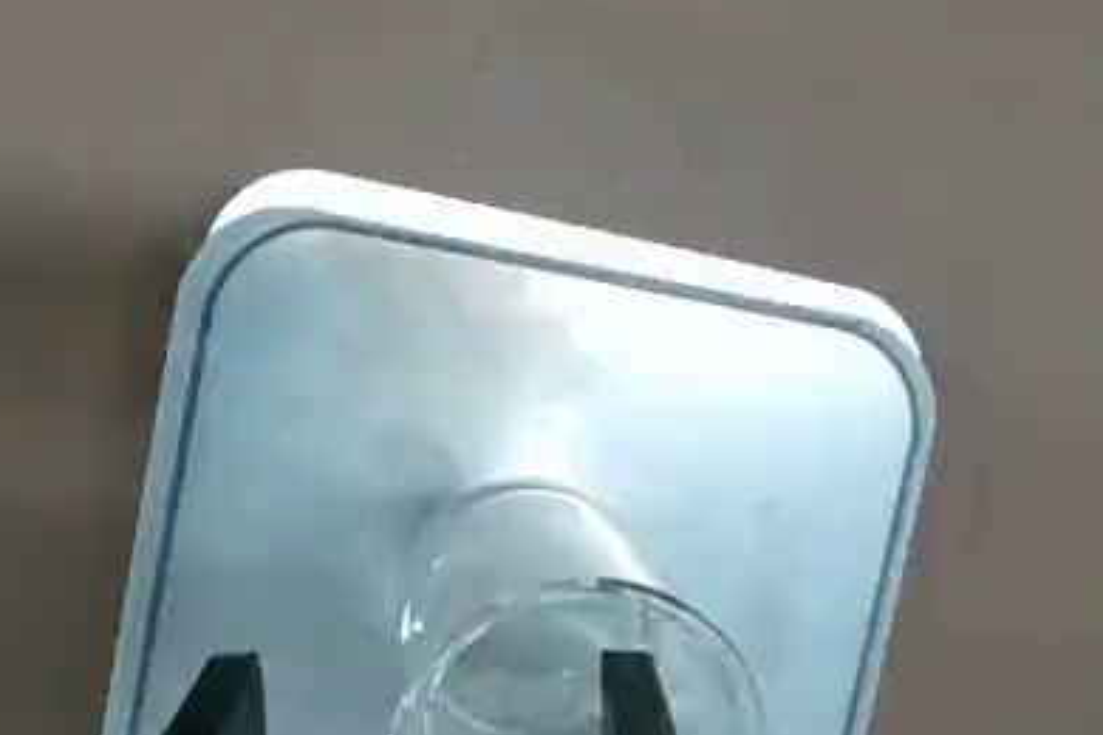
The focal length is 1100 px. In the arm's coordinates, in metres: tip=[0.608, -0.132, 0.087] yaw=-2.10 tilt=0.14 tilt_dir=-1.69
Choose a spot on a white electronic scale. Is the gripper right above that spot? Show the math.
White electronic scale: pixel (326, 360)
Going straight down, the gripper lands at: (423, 603)
Offset right in the image: about -0.016 m
Offset up in the image: about 0.044 m
Image right, in the arm's axes = (cos(yaw), sin(yaw)) = (cos(-2.10), sin(-2.10)) = (-0.505, -0.863)
Image up, in the arm's axes = (-sin(yaw), cos(yaw)) = (0.863, -0.505)
Move = offset right * image right + offset up * image up = -0.016 * (-0.505, -0.863) + 0.044 * (0.863, -0.505) = (0.046, -0.008) m
New position = tip + move = (0.608, -0.132) + (0.046, -0.008) = (0.654, -0.140) m
Length of the move = sqrt(0.046^2 + (-0.008)^2) = 0.047 m
Lined up (within 0.02 m)? 0.047 >= 0.02, so no
